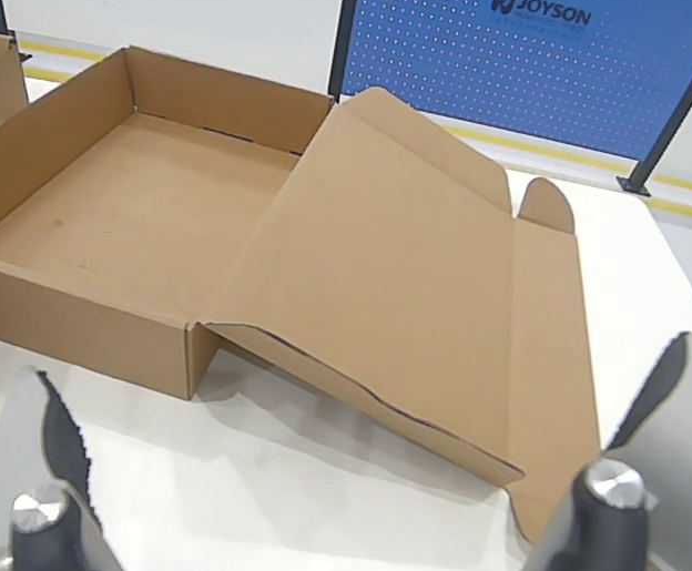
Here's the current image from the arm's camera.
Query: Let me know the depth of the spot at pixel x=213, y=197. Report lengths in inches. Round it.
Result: Roughly 19 in.
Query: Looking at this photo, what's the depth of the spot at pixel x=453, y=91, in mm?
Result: Somewhere near 2316 mm.
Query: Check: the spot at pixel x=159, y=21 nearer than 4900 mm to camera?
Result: yes
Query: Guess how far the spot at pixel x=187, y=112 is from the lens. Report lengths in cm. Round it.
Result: The camera is 54 cm from the spot at pixel x=187, y=112.
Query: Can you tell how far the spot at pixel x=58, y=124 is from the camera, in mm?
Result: It's about 449 mm away.
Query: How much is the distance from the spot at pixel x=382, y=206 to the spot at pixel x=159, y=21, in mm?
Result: I get 2232 mm.
